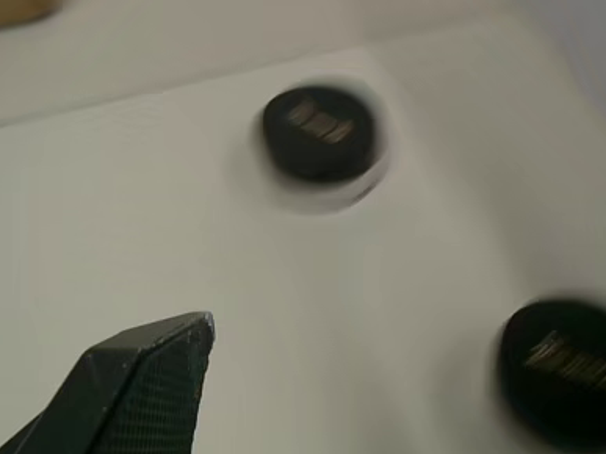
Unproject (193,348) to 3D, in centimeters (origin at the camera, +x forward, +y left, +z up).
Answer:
(9.3, 1.6, -1.8)

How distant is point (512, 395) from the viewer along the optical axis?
6.69 inches

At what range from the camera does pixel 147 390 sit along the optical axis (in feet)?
0.243

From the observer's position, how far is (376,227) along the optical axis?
24.9 cm

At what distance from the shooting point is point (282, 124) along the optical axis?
0.841ft

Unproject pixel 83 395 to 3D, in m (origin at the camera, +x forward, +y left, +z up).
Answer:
(0.069, 0.024, -0.018)

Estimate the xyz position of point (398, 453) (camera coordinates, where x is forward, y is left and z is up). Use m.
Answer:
(0.188, -0.030, -0.071)

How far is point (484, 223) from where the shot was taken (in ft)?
0.793

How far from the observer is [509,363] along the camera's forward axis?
0.579 ft

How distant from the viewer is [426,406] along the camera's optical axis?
0.197m

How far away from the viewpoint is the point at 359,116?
0.836ft

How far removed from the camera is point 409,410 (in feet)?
0.645
